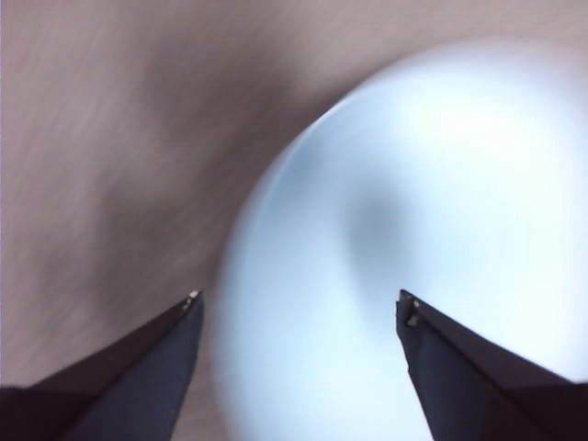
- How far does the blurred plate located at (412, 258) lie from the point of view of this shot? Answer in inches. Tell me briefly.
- Looks like 8.2 inches.
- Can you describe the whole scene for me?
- A large, rounded, pale bluish-white object that looks like a plate or shallow dish lies on a brownish surface. Two dark gripper fingers reach in from the bottom of the view, one over the brown surface and the other over the pale object.
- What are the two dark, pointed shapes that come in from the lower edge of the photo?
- They look like the fingers of the gripper that the camera is mounted on.
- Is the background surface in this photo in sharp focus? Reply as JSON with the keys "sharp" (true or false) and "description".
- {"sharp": false, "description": "The background surface is very blurry, with no crisp detail."}
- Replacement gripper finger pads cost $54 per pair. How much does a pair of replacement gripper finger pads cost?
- $54 per pair
